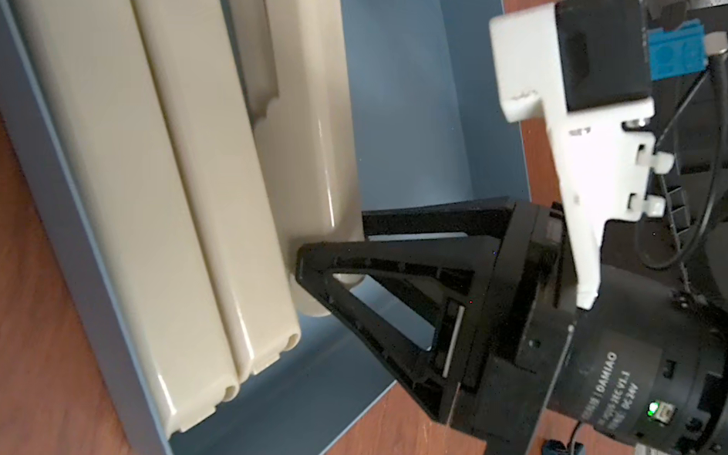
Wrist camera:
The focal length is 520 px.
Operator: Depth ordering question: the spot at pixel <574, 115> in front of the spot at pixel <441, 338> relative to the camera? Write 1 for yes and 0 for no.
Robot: 1
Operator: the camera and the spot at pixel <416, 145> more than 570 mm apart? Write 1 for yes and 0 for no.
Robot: 0
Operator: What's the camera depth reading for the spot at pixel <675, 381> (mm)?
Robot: 153 mm
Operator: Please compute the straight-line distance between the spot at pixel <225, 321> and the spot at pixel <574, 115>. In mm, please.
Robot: 128 mm
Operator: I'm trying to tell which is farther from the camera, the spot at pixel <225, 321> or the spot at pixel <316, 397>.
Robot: The spot at pixel <316, 397>
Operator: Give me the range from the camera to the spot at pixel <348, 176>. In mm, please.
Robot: 208 mm
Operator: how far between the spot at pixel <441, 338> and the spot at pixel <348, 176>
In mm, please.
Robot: 69 mm
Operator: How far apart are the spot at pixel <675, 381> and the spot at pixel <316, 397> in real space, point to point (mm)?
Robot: 142 mm
